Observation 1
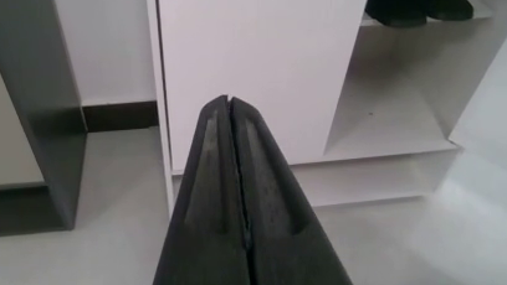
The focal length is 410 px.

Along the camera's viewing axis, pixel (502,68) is 58.0 cm out.
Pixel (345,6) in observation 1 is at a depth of 45.9 cm.
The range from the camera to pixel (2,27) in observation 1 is 40.9 cm.
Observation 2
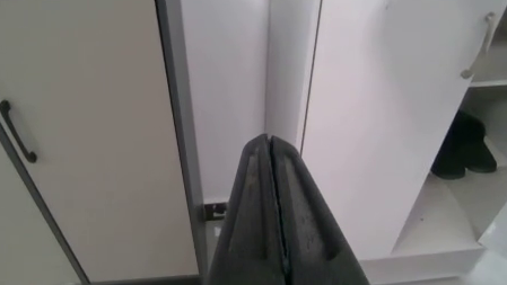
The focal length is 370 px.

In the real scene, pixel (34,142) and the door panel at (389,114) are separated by 48.3 cm, point to point.
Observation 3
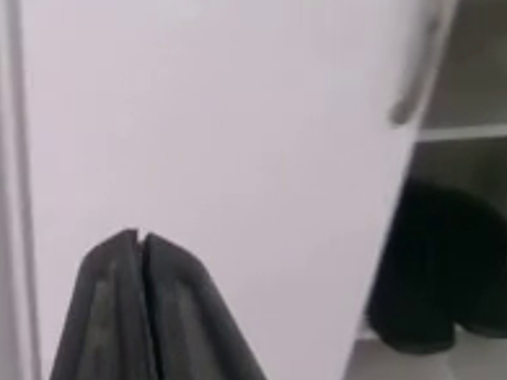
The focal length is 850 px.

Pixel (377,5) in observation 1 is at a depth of 56.2 cm.
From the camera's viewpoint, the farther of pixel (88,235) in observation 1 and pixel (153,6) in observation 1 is pixel (88,235) in observation 1.
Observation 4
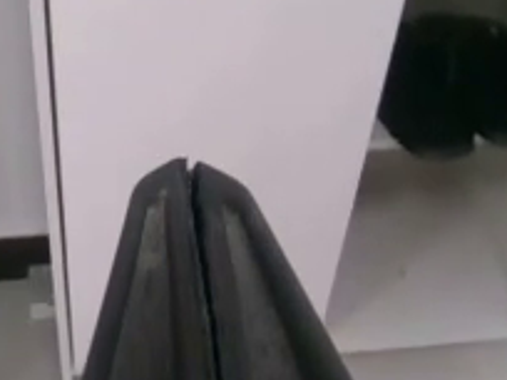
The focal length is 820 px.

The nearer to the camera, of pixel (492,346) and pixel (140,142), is pixel (140,142).
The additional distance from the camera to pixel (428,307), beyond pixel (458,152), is 14.3 cm.
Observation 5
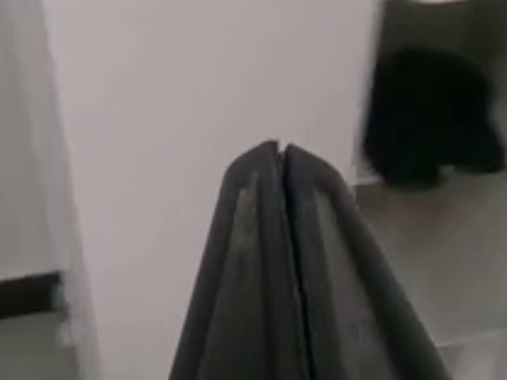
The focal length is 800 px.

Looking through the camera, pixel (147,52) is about 52.1 cm away.
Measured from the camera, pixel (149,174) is 59.2 cm away.
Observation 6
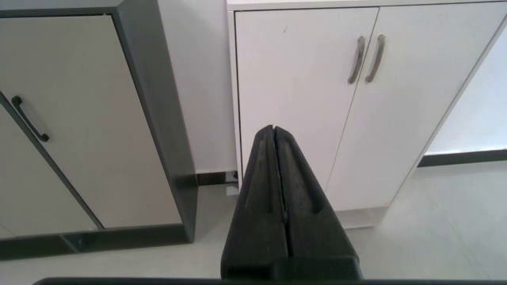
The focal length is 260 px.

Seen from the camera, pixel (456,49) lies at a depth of 46.1 cm.
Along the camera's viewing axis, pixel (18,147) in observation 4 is 86.3 cm out.
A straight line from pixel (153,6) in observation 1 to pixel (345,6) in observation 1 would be 20.8 cm long.
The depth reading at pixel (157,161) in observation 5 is 58.4 cm.
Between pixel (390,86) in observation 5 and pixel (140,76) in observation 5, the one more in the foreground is pixel (140,76) in observation 5.
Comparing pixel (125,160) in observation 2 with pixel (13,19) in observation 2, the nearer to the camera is pixel (13,19) in observation 2.
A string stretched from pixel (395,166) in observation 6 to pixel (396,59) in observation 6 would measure 31.9 cm.
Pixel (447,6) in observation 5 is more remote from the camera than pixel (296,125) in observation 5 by 28.1 cm.
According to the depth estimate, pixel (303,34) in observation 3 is 45.6 cm from the camera.
